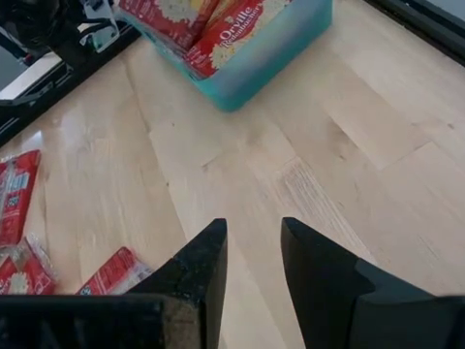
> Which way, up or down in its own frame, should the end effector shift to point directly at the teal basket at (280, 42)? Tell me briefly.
Go up.
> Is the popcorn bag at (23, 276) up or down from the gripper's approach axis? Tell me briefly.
Go down.
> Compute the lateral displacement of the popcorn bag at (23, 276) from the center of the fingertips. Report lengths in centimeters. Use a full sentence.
With respect to the gripper tips, the lateral displacement of the popcorn bag at (23, 276) is 25.6cm left.
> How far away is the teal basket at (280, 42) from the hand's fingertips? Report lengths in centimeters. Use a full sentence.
The teal basket at (280, 42) is located 29.0cm from the end effector's fingertips.
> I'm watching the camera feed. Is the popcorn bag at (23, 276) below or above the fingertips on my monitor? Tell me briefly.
In the picture, the popcorn bag at (23, 276) is below the fingertips.
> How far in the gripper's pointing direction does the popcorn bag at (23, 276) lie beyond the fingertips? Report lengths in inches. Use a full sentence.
The approach-axis offset between the TCP and the popcorn bag at (23, 276) is 8.6in.
